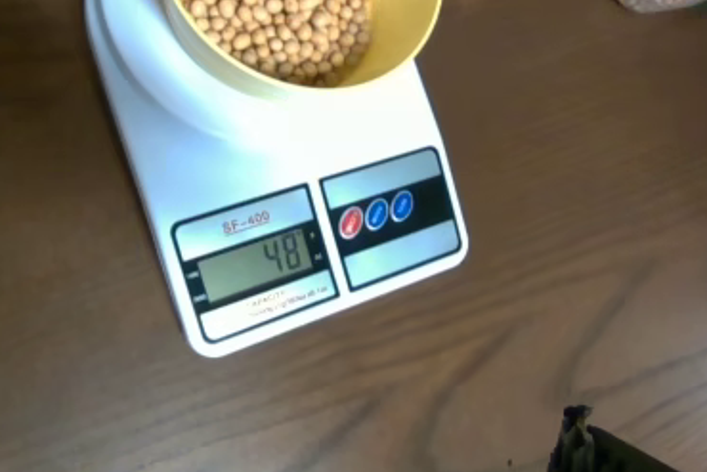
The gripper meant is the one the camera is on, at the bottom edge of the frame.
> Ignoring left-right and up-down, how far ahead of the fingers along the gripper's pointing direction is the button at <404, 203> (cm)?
21.0
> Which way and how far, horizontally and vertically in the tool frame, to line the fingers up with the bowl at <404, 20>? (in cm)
right by 6.0 / up by 4.1
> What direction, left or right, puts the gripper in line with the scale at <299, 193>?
right
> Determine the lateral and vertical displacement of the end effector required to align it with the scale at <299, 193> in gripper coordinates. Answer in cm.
right by 1.6 / down by 3.4
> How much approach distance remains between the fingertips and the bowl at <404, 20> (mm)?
208
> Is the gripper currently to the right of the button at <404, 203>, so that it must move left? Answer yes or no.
no
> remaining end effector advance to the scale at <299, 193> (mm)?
195
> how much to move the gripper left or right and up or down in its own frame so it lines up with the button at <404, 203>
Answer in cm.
right by 6.9 / down by 4.5
